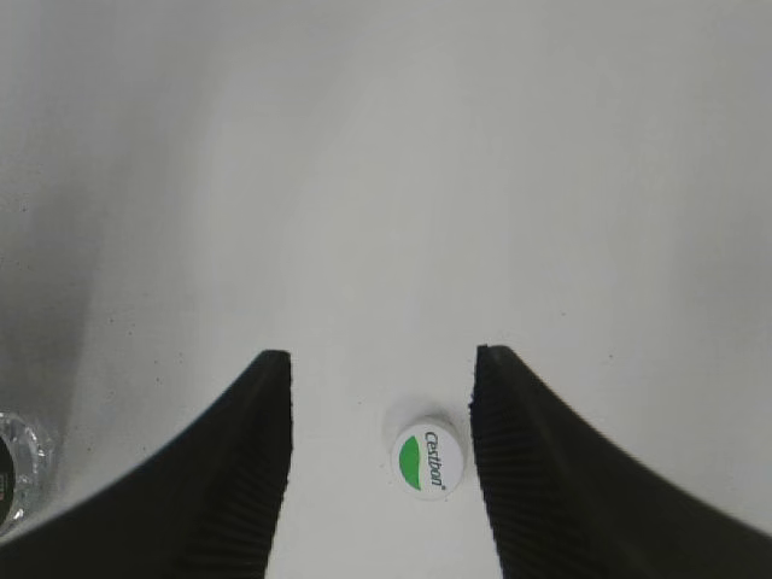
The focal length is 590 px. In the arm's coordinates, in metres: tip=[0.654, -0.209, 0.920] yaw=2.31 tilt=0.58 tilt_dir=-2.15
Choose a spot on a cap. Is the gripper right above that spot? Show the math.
Cap: pixel (427, 460)
Going straight down, the gripper lands at: (428, 365)
Gap right in the picture ~ -0.001 m
Gap up in the picture ~ -0.038 m
Picture right, in the arm's axes = (cos(yaw), sin(yaw)) = (cos(2.31), sin(2.31)) = (-0.674, 0.739)
Picture up, in the arm's axes = (-sin(yaw), cos(yaw)) = (-0.739, -0.674)
Move = gap right * picture right + gap up * picture up = -0.001 * (-0.674, 0.739) + (-0.038) * (-0.739, -0.674) = (0.029, 0.025) m
New position = tip + move = (0.654, -0.209) + (0.029, 0.025) = (0.683, -0.184) m
Distance to move = sqrt(0.029**2 + 0.025**2) = 0.038 m
Lined up (within 0.02 m)? 0.038 >= 0.02, so no
